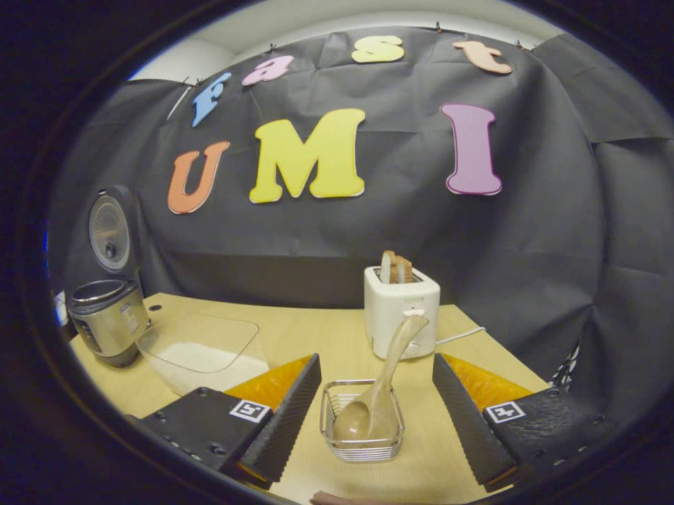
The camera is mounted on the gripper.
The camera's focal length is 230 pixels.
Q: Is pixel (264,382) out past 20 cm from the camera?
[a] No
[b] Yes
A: a
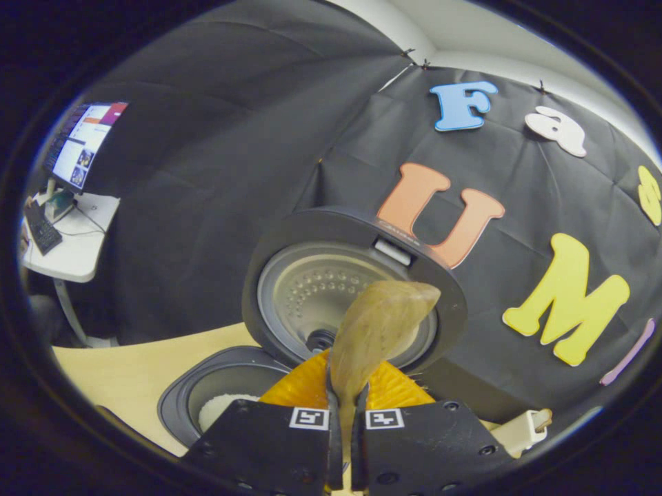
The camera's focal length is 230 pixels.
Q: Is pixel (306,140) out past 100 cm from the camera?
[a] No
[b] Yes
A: a
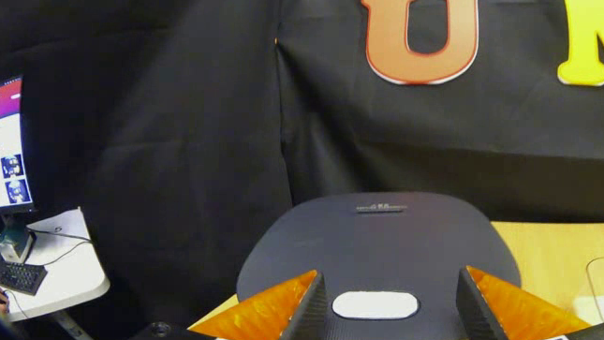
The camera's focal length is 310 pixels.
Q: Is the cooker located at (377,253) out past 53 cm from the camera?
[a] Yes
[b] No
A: b
